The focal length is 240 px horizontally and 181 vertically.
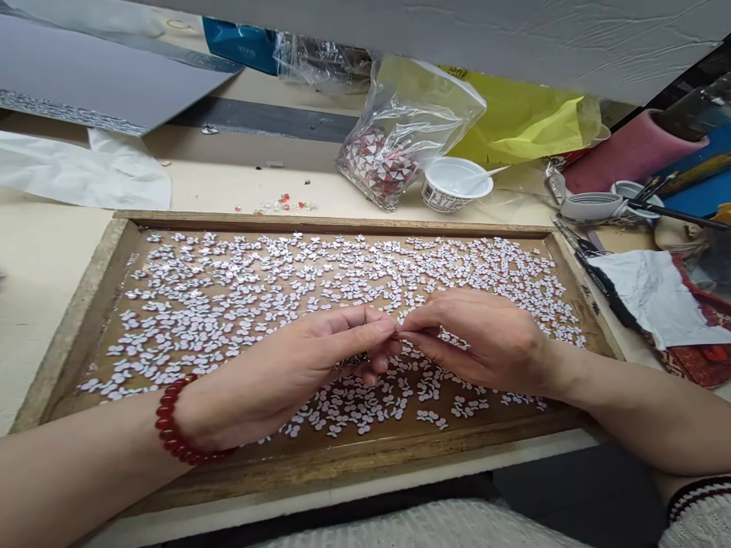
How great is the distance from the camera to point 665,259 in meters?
0.28

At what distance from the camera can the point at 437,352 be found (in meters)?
0.15

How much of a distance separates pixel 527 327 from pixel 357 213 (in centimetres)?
23.8

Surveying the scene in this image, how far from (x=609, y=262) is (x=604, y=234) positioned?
0.09 meters

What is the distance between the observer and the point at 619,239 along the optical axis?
31.9 centimetres

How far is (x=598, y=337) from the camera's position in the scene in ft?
0.79

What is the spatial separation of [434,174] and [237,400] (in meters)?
0.34

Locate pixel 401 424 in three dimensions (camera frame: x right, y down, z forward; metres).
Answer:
(0.030, 0.163, 0.196)

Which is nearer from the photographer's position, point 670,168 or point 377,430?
point 377,430

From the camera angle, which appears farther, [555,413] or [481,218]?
[481,218]

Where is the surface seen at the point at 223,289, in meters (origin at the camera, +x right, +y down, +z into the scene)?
(-0.125, 0.018, 0.230)

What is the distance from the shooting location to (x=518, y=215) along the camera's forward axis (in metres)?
0.33

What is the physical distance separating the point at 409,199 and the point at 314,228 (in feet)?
0.47

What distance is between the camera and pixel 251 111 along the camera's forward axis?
0.36m

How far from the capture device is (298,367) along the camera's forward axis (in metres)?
0.12

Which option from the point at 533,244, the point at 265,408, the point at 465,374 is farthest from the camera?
the point at 533,244

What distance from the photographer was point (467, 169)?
0.29 meters

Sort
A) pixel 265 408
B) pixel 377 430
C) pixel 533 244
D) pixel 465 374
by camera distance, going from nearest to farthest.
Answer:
1. pixel 265 408
2. pixel 465 374
3. pixel 377 430
4. pixel 533 244

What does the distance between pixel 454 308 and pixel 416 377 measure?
0.411ft

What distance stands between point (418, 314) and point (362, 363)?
81mm

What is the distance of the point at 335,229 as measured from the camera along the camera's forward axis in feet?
0.85

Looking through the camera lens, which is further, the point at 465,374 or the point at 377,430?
the point at 377,430

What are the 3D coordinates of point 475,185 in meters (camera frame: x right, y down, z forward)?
(0.143, -0.152, 0.297)
